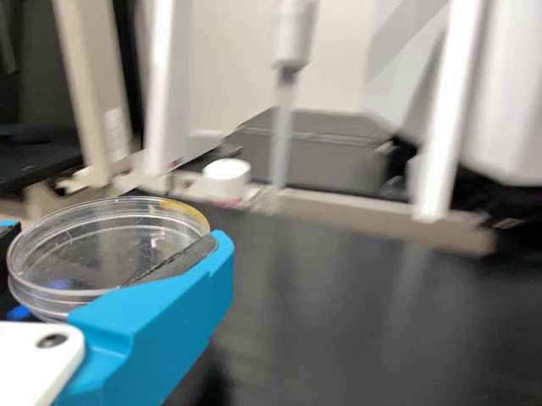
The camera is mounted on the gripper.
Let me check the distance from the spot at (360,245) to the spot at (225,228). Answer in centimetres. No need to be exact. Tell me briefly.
Estimated: 10 cm.
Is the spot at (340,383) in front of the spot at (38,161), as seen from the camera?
yes
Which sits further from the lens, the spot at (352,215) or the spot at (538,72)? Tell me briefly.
the spot at (352,215)
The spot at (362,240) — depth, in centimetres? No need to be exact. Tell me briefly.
29 cm, roughly.
